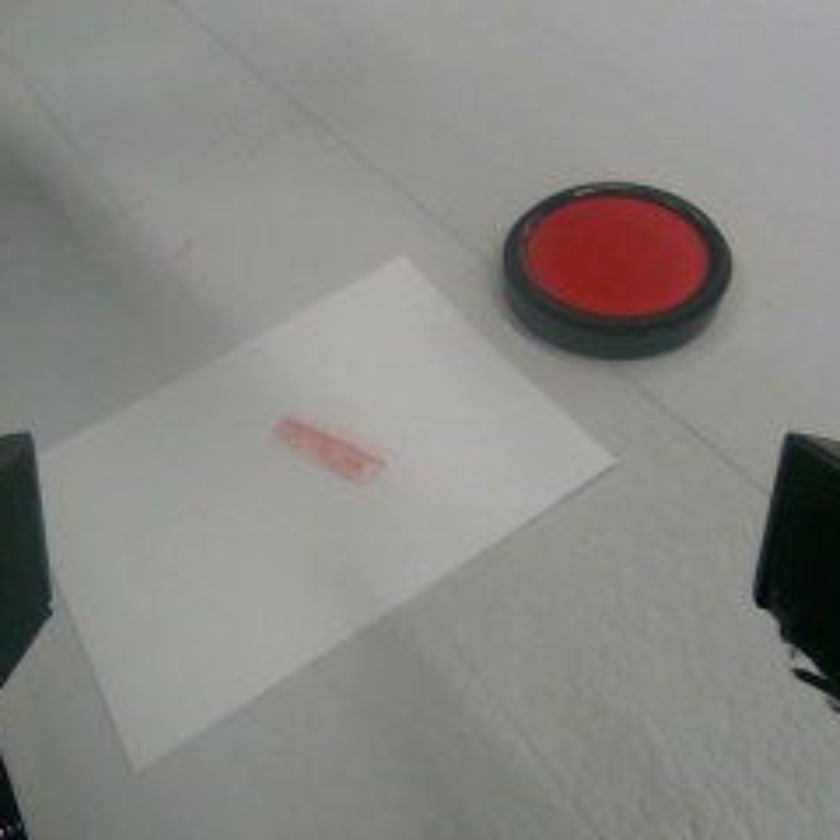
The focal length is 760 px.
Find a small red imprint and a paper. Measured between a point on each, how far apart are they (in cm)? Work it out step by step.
Small red imprint: pixel (344, 460), depth: about 22.4 cm
Paper: pixel (285, 495), depth: about 22.0 cm
Offset across the image: about 2.0 cm
Depth offset = 22.4 - 22.0 = 0.4 cm
Total distance = sqrt(offset across the image^2 + depth offset^2) = sqrt(2.0^2 + 0.4^2) = 2.0 cm
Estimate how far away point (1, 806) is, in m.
0.183
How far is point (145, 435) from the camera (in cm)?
24.0
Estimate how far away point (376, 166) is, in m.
0.302
